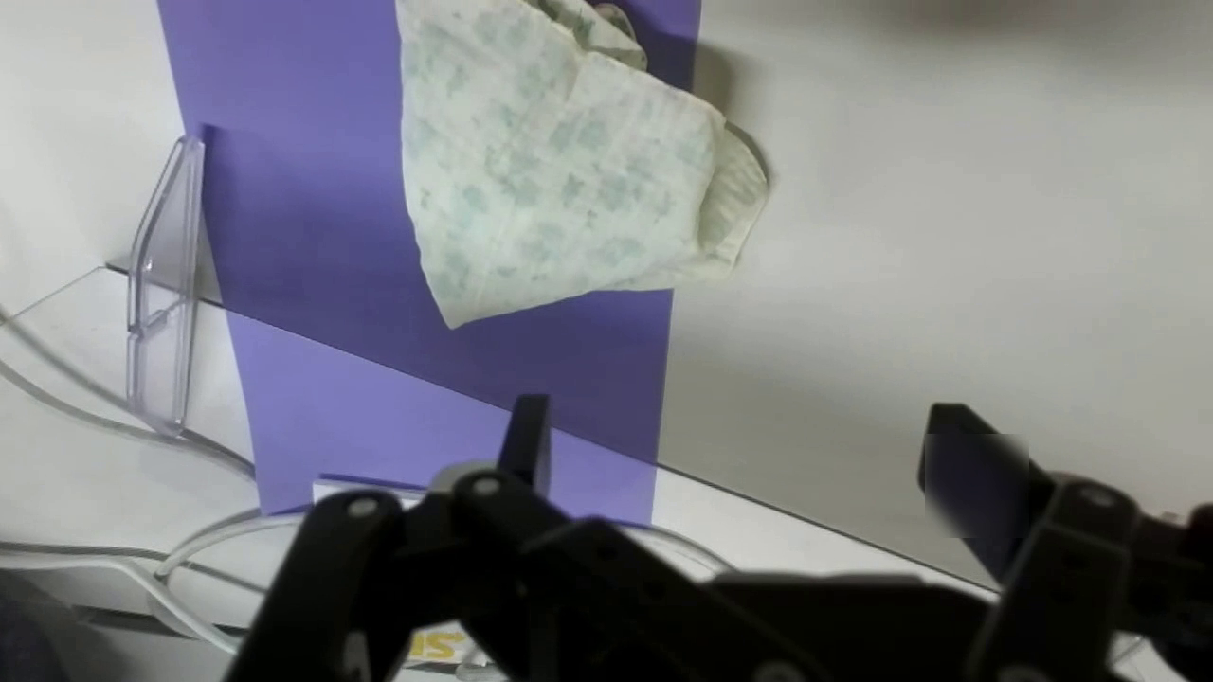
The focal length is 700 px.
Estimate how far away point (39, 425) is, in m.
0.45
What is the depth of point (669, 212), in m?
0.31
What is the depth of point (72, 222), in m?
0.38
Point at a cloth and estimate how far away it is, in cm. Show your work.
Location: (588, 186)
Opposite edges: (404, 167), (715, 110)
Span in the image = √((715 - 404)² + (167 - 110)²) = 316 px
Physical span ≈ 14.6 cm
Distance = focal length × physical span / span in the image = 700 × 14.6 / 316 = 32.3 cm
